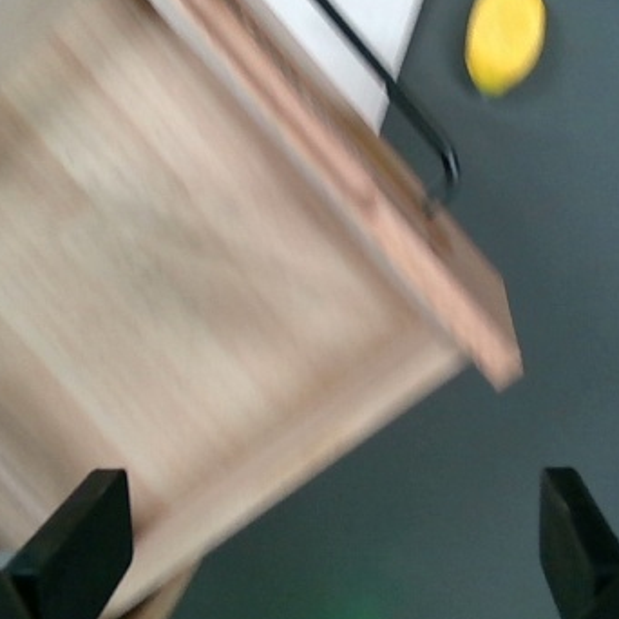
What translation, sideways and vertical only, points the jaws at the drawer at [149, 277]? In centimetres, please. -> Translate 11.3 centimetres left and 0.4 centimetres up.
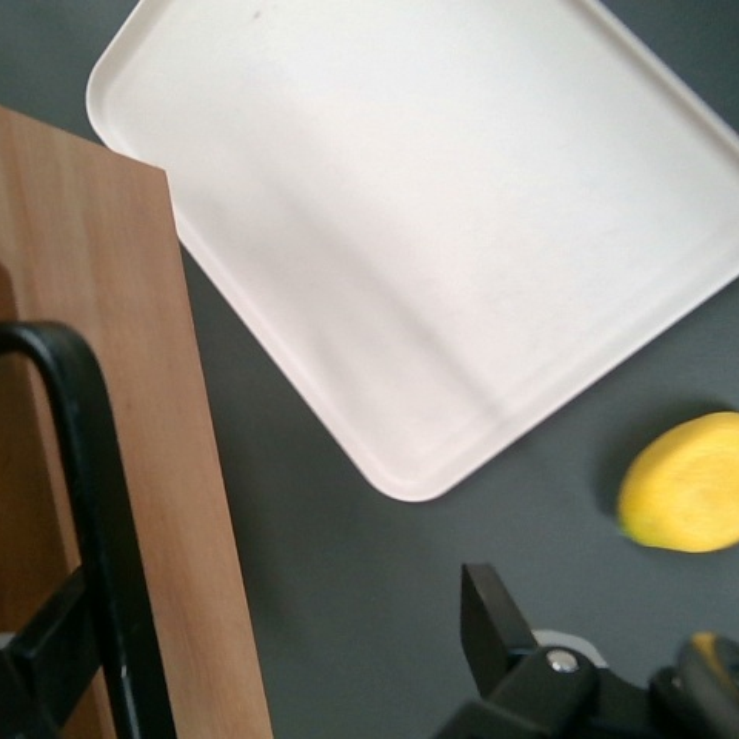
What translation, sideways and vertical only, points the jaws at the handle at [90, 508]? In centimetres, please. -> Translate 3.6 centimetres left and 3.0 centimetres up.
